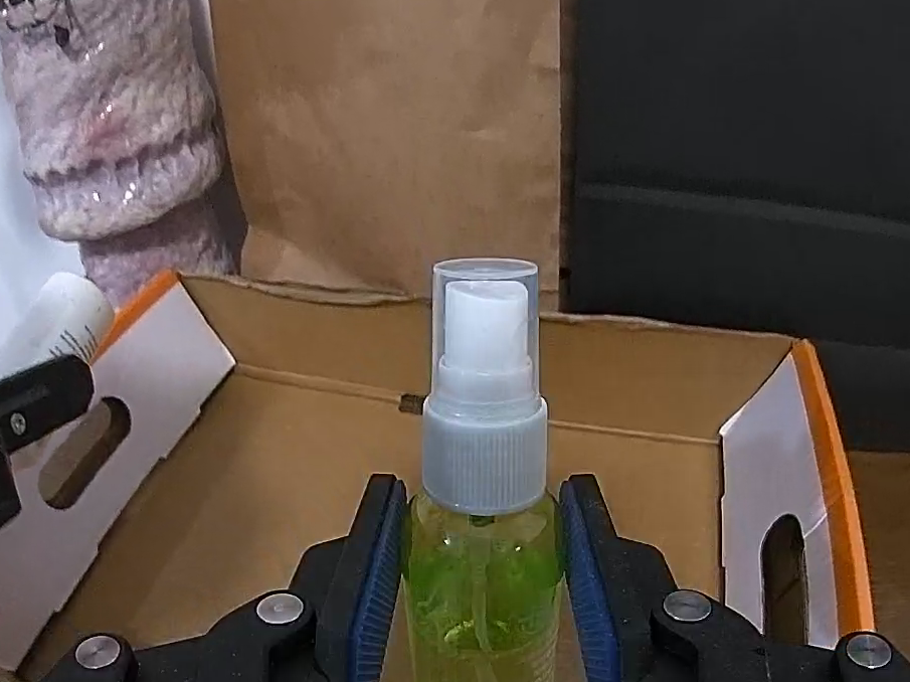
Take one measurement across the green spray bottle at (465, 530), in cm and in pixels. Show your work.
Actual span ≈ 2.6 cm
Edge pixels: (407, 535), (556, 524)
Span in the image = √((556 − 407)² + (535 − 524)²) = 149 px
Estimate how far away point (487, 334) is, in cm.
9.5
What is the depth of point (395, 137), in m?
0.291
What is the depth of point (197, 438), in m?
0.301
